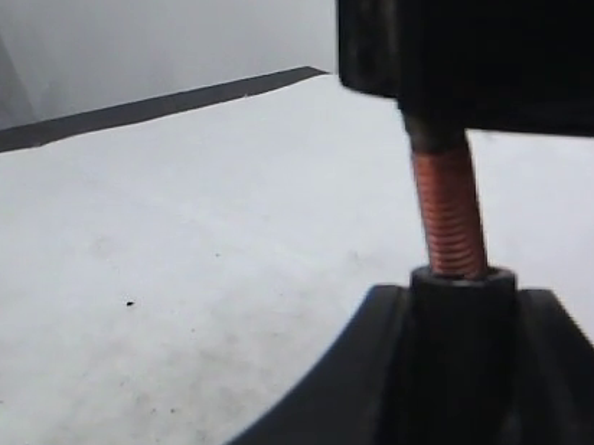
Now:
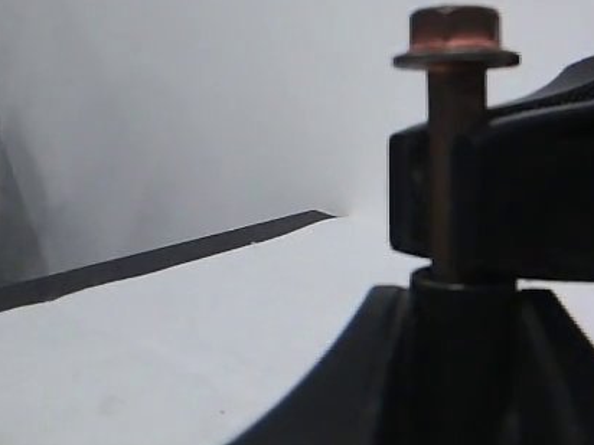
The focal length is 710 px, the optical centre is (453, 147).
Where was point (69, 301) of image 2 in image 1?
[60, 147]
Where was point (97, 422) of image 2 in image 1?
[91, 262]
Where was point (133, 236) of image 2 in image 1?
[127, 89]
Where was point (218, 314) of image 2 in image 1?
[212, 164]
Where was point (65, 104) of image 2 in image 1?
out of view
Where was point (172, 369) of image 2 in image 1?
[166, 214]
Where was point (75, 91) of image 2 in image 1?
out of view
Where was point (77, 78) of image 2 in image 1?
out of view
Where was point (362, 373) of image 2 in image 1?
on the gripper
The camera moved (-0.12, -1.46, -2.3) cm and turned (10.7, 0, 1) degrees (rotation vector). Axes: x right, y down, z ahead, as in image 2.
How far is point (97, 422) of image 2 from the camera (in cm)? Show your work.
In image 1: (91, 262)
Lens distortion: small
Without the rotation = (91, 262) rotated by (-10.7, 0, -1) degrees = (76, 411)
Disparity in x = 76 - 97 = -21 px
Pixels from centre = 76 - 453 = -377 px
Depth = (focal length · move right - pixels from centre · move ahead) / disparity = (710 · (-0.12) - (-377) · (-2.3)) / (-21) = (-85.2 - 867.1) / (-21) = -952.3 / (-21) = 45.3 cm
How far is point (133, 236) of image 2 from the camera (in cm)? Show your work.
In image 1: (127, 89)
Lens distortion: small
Without the rotation = (127, 89) rotated by (-10.7, 0, -1) degrees = (126, 228)
Disparity in y = 228 - 236 = -8 px, too small to triangulate
Depth ≈ 108.7 cm
